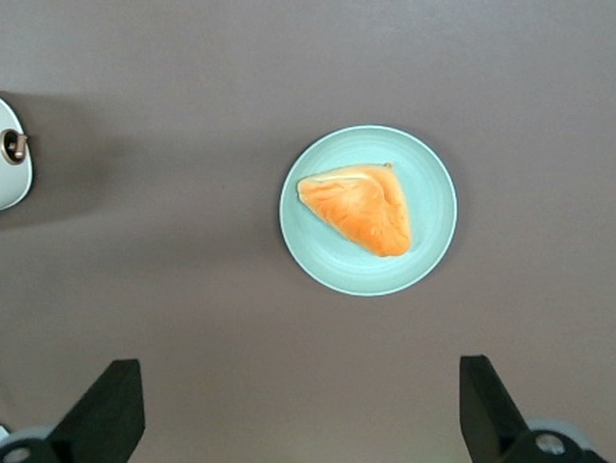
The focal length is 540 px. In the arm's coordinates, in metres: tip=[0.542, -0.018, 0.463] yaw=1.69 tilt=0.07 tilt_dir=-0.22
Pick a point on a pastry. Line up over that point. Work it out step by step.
Pastry: pixel (361, 206)
Going straight down, the gripper lands at: (342, 136)
Error right in the image ≈ 0.020 m
Error up in the image ≈ -0.072 m
Image right, in the arm's axes = (cos(yaw), sin(yaw)) = (cos(1.69), sin(1.69)) = (-0.119, 0.993)
Image up, in the arm's axes = (-sin(yaw), cos(yaw)) = (-0.993, -0.119)
Move = error right * image right + error up * image up = 0.020 * (-0.119, 0.993) + (-0.072) * (-0.993, -0.119) = (0.069, 0.028) m
Goal = tip + move = (0.542, -0.018) + (0.069, 0.028) = (0.611, 0.010) m
Distance to move = sqrt(0.069^2 + 0.028^2) = 0.074 m
Lined up already (within 0.02 m)? 0.074 >= 0.02, so no
